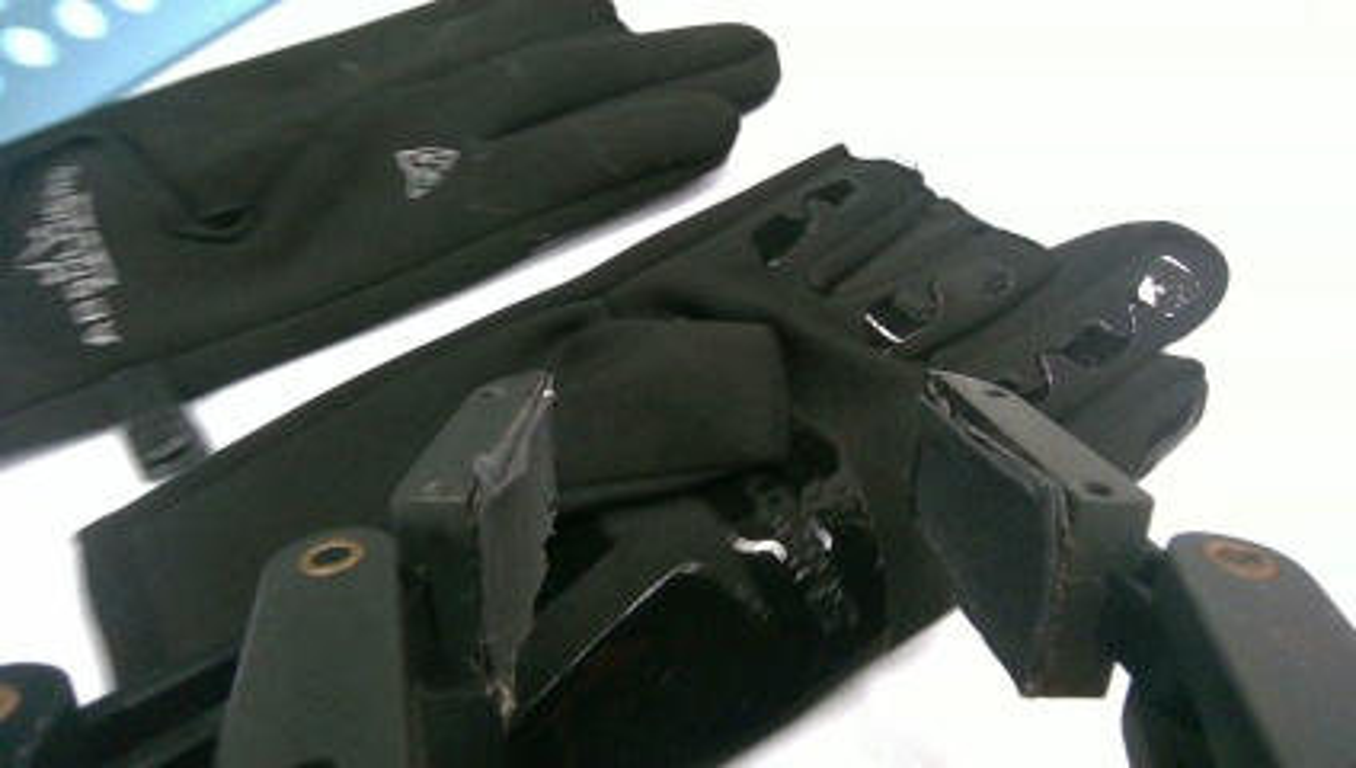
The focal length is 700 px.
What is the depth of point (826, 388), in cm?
13.6
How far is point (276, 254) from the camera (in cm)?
15.9
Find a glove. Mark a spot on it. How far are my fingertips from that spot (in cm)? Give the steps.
Where the fingertips would meet: at (731, 424), depth ~ 11.2 cm
Glove: at (746, 568), depth ~ 12.1 cm
Forward = object depth - fingertip depth = 12.1 - 11.2 = 0.9 cm
Right of the fingertips ~ 0.3 cm
Down from the fingertips ~ 2.6 cm
Total distance = sqrt(forward**2 + right**2 + down**2) = sqrt(0.9**2 + 0.3**2 + 2.6**2) = 2.8 cm
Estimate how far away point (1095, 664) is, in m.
0.069
